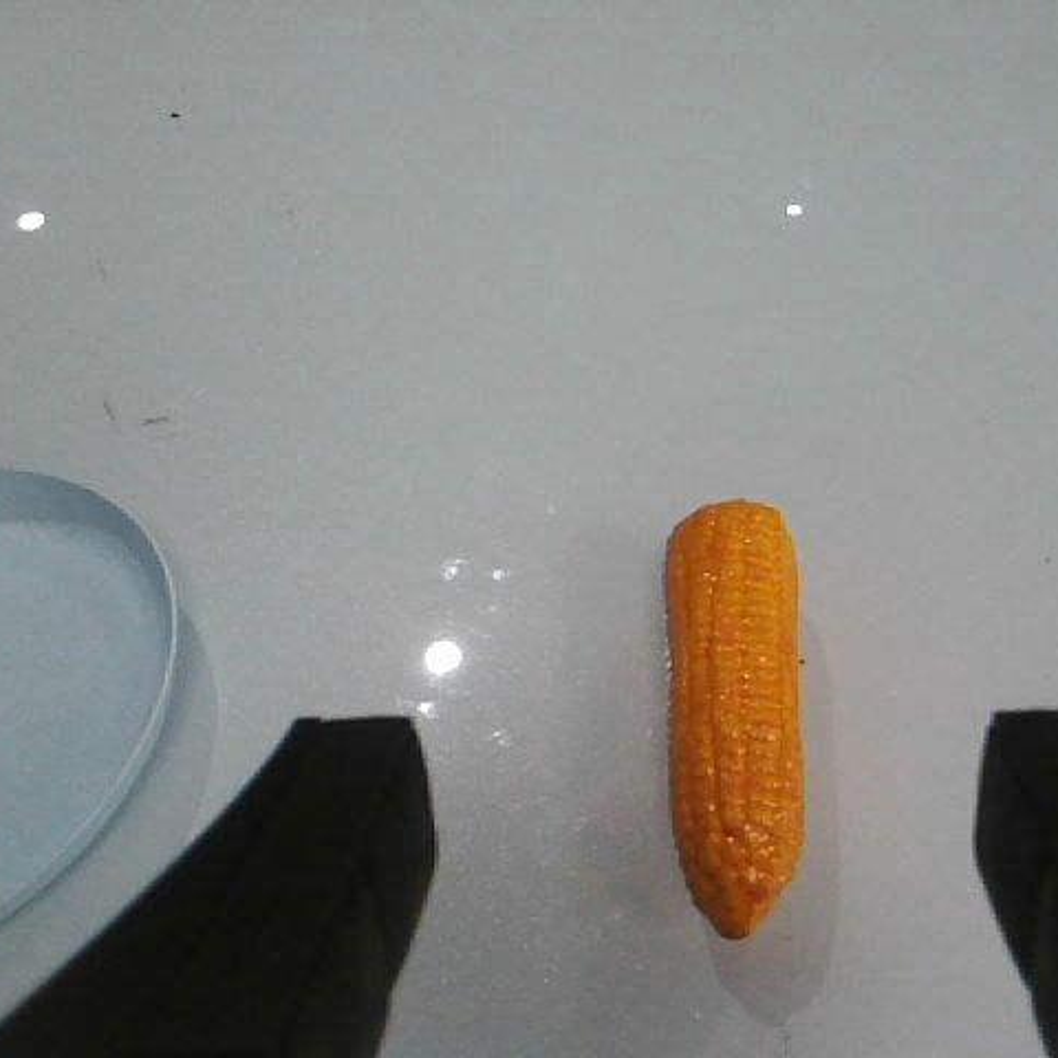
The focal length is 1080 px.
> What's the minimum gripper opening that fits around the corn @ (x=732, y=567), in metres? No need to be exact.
0.04 metres
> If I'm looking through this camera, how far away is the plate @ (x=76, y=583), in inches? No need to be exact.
16 inches
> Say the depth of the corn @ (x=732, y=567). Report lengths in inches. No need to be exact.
13 inches
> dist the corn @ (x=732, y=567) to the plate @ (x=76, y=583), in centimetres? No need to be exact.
24 centimetres
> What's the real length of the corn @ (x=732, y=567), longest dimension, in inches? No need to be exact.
5 inches
